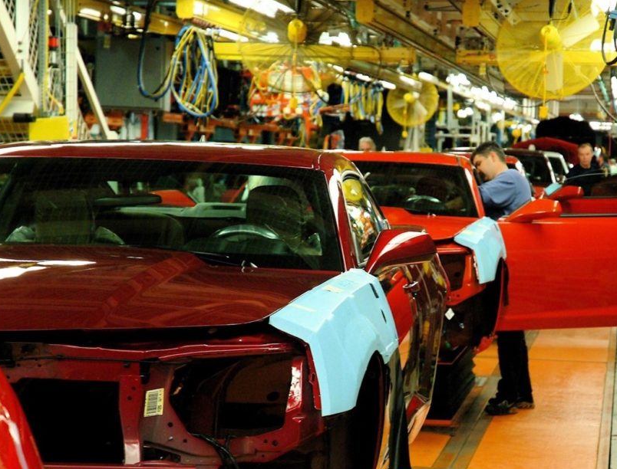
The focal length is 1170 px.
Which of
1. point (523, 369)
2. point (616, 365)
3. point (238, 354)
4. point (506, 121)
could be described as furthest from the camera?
point (506, 121)

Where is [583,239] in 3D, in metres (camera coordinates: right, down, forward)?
(1.78, 0.03, 7.51)

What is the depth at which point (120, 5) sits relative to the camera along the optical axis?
13329mm

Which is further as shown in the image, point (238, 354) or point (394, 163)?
point (394, 163)

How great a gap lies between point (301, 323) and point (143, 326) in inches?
17.2

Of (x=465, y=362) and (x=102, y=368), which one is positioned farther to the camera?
(x=465, y=362)

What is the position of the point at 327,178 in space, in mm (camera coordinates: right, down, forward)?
(73, -215, 4515)

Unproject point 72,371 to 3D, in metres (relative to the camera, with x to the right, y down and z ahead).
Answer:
(-0.66, 0.38, 3.27)

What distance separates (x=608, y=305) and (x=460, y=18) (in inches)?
453

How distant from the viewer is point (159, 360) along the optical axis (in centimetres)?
320

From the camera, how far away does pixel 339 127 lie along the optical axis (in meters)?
24.4

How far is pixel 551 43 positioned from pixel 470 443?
5.90 meters

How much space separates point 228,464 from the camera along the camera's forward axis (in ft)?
10.8

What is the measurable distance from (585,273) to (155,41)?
6879 mm

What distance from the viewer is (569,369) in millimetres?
9021

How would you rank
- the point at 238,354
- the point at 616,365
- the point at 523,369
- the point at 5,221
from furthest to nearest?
the point at 616,365 → the point at 523,369 → the point at 5,221 → the point at 238,354

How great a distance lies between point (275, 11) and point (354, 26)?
2.13 meters

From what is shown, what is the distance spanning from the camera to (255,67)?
12.6 m

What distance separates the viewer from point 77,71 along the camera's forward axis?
11.0 m

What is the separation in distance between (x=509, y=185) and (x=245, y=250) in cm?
438

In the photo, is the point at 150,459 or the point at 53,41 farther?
the point at 53,41

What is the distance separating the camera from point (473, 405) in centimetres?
779

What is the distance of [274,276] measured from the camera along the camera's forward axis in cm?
391
